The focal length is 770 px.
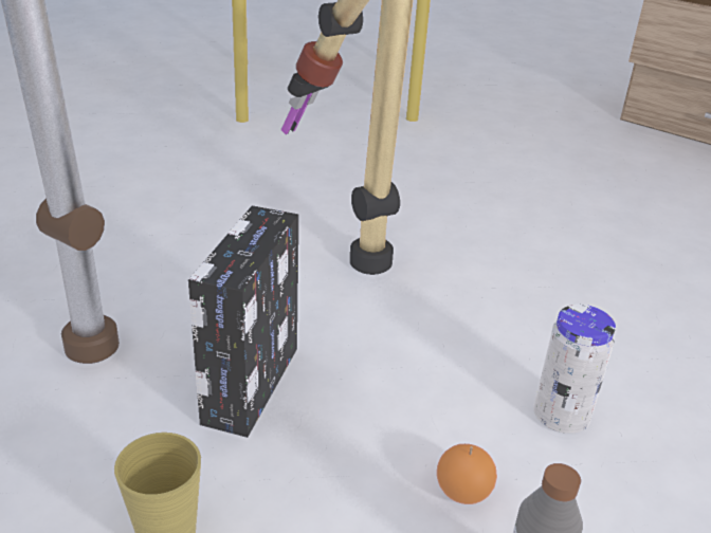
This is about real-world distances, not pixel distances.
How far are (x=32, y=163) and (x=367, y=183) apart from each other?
72.5cm

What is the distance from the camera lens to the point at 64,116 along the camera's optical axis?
0.822m

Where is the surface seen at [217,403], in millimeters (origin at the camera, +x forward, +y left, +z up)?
(875, 158, -157)

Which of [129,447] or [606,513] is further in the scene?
[606,513]

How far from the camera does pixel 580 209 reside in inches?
55.48

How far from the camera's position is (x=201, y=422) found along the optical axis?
0.899 meters

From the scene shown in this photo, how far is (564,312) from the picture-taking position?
88.0 centimetres

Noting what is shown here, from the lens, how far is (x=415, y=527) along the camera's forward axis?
0.800m

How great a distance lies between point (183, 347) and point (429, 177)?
2.173 feet

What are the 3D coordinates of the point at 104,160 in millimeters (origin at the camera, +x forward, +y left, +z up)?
(1485, 491, 208)

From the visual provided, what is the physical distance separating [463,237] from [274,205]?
33.8cm

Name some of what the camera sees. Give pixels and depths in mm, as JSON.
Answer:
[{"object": "jar", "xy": [575, 368], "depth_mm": 868}, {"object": "box", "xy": [244, 318], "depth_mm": 800}, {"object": "cup", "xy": [160, 475], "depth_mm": 764}]

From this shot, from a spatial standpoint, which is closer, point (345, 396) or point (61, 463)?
point (61, 463)

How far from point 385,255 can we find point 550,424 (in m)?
0.379

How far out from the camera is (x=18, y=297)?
1096 mm

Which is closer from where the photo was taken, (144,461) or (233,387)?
(144,461)

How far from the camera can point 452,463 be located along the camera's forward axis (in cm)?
80.6

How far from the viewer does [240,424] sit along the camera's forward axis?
2.894 ft
